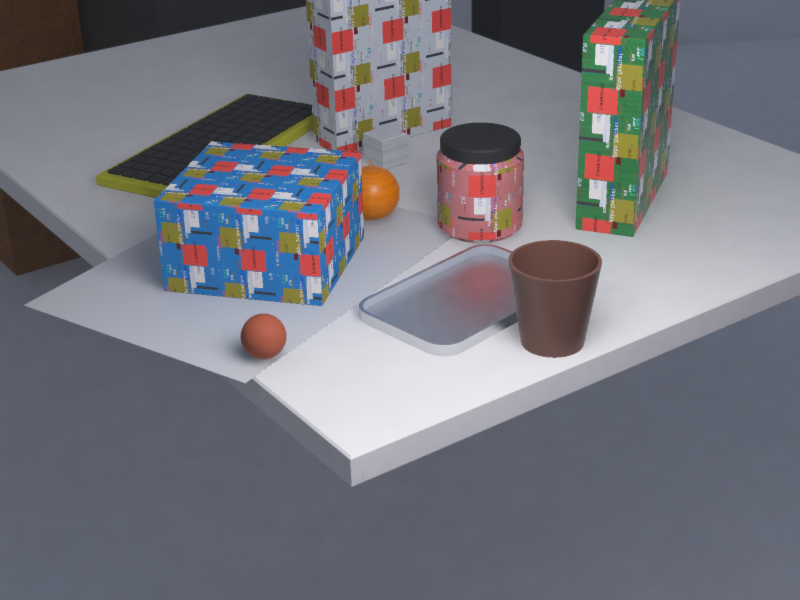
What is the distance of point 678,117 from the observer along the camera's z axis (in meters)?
1.691

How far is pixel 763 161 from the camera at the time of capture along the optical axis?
1.561 meters

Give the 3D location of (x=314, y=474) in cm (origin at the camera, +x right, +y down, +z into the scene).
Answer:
(-15.6, 31.8, 248.9)

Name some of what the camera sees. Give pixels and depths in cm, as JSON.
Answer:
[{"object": "box", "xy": [625, 113], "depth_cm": 133.5}, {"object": "tray", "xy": [447, 302], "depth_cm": 127.1}]

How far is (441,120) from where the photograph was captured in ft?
5.478

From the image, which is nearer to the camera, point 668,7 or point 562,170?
point 668,7

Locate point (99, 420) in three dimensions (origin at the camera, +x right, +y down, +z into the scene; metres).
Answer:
(-0.586, 0.235, 2.666)

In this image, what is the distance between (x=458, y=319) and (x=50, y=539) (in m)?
1.334

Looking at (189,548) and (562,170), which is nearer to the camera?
(562,170)

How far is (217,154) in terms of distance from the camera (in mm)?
1361

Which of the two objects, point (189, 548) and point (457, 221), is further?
point (189, 548)

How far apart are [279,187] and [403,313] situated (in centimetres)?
16.9

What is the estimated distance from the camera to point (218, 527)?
2.357 meters

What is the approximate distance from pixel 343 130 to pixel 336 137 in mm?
12

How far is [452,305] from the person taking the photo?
4.153ft

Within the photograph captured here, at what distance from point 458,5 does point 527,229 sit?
3235mm

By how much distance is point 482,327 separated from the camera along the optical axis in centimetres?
121.1

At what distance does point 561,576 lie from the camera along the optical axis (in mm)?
2221
